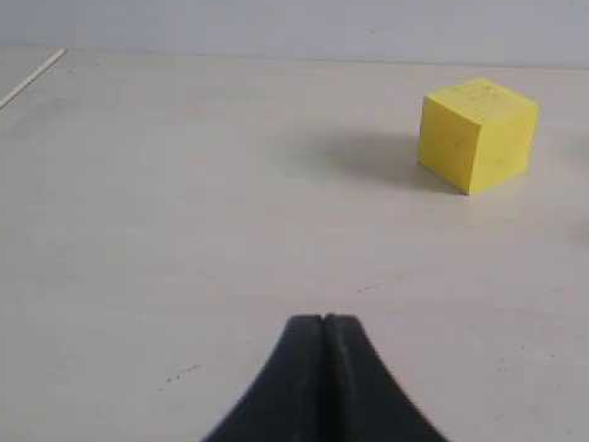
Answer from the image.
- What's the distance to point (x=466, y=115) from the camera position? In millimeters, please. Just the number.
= 426
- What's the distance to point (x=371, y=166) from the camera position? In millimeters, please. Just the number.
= 488
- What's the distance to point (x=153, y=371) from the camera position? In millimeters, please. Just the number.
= 334
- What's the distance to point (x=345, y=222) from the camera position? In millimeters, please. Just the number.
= 430
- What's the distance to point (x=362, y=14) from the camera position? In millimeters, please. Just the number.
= 622
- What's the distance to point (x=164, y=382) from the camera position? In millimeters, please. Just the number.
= 328
